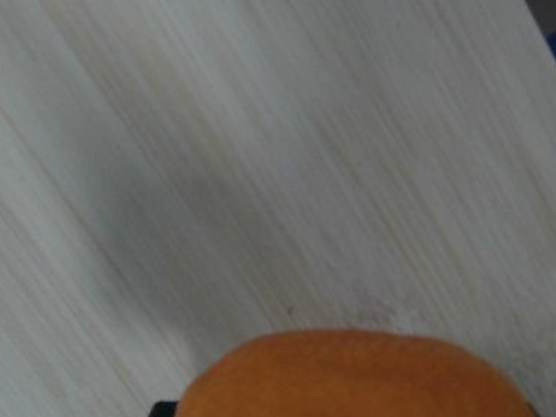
[request] Which one is closer to the lens, point (230, 408) or point (49, 146), in this image? Answer in a sentence.
[reply] Point (230, 408) is closer to the camera.
[request] Distance of point (12, 6) from the lens? A rough figure will do. Answer in a sentence.
[reply] It's about 163 mm away.
[request] From the camera, how far is point (422, 41)? A rough figure will do. Tell me briefly.
[reply] About 161 mm.
[request] If you measured straight from point (422, 41) to point (12, 6) with a ruler, what would you get? A rough figure will do. Tell me briefly.
[reply] ~98 mm
[request] If you stretched a string from point (230, 408) straight to point (49, 146), how long would it be? A rough figure will do. Answer in a sentence.
[reply] The distance is about 87 mm.
[request] Measure point (146, 211) to point (407, 46), straight line. A rough figure will do. Tell me briefly.
[reply] Around 76 mm.
